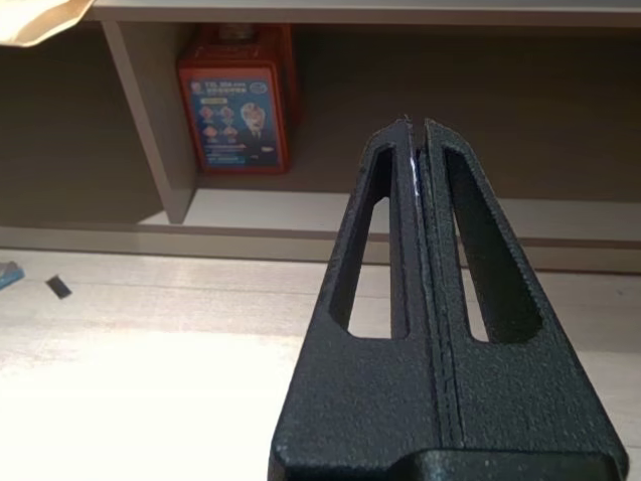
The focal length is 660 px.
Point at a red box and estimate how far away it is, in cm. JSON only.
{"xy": [228, 71], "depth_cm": 87.2}
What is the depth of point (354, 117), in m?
1.069
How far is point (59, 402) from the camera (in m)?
0.814
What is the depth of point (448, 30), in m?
1.223
